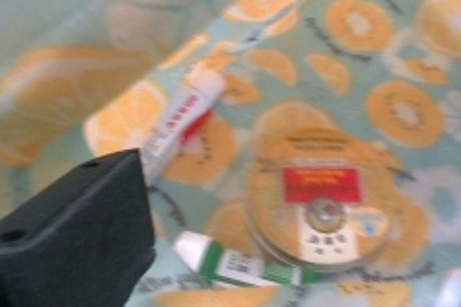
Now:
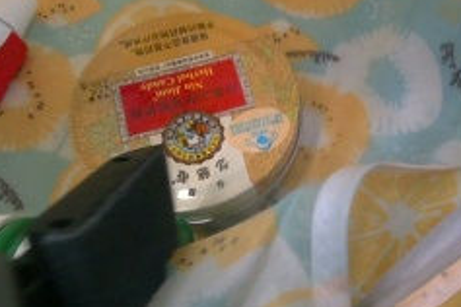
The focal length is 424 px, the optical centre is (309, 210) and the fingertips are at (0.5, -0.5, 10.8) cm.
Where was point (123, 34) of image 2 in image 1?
[283, 128]
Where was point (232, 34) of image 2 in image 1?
[359, 152]
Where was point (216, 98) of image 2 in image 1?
[343, 192]
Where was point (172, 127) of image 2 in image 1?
[313, 204]
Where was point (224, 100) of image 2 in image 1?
[348, 195]
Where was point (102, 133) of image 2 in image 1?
[267, 196]
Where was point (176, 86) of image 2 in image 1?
[319, 177]
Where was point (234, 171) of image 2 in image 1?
[347, 245]
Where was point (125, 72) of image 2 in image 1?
[287, 159]
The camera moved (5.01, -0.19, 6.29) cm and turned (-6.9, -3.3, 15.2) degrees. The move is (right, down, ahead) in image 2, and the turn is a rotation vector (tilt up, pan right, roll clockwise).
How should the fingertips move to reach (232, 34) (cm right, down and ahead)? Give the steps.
Same point in image 1: (359, 152)
Lens distortion: small
Without the rotation = (359, 152) rotated by (6.9, 3.3, -15.2) degrees = (361, 84)
Shift in x = 361 - 232 = 129 px
Pixels from centre = 361 - 309 = 52 px
Depth = (focal length × move right - pixels from centre × move ahead) / shift = (424 × 5.01 - 52 × 6.29) / 129 = (2124.24 - 327.08) / 129 = 1797.16 / 129 = 13.9 cm
Right of the camera = (x - centre x) × depth / focal length = (232 - 309) × 13.9 / 424 = -2.5 cm
Down from the camera = (y - centre y) × depth / focal length = (34 - 210) × 13.9 / 424 = -5.8 cm
From the fingertips = (right, down, depth) - fingertips = (-2.5, -5.8, 13.9) - (0.5, -0.5, 10.8) = (-3.0, -5.3, 3.1) cm
Would the fingertips close on that exact spot? no
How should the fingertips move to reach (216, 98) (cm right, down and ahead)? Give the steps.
Same point in image 1: (343, 192)
Lens distortion: small
Without the rotation = (343, 192) rotated by (6.9, 3.3, -15.2) degrees = (355, 129)
Shift in x = 355 - 216 = 139 px
Pixels from centre = 355 - 309 = 46 px
Depth = (focal length × move right - pixels from centre × move ahead) / shift = (424 × 5.01 - 46 × 6.29) / 139 = (2124.24 - 289.34) / 139 = 1834.9 / 139 = 13.2 cm
Right of the camera = (x - centre x) × depth / focal length = (216 - 309) × 13.2 / 424 = -2.9 cm
Down from the camera = (y - centre y) × depth / focal length = (98 - 210) × 13.2 / 424 = -3.5 cm
From the fingertips = (right, down, depth) - fingertips = (-2.9, -3.5, 13.2) - (0.5, -0.5, 10.8) = (-3.4, -3.0, 2.4) cm
Would the fingertips close on that exact spot? no
